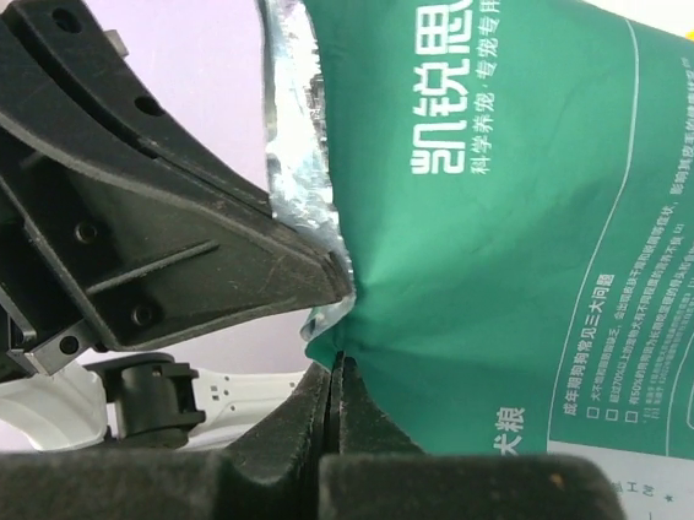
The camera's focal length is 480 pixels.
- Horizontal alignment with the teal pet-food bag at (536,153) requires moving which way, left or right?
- right
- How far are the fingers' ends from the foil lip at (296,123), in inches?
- 2.8 in
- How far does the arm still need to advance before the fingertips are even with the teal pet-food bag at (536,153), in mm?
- 14 mm
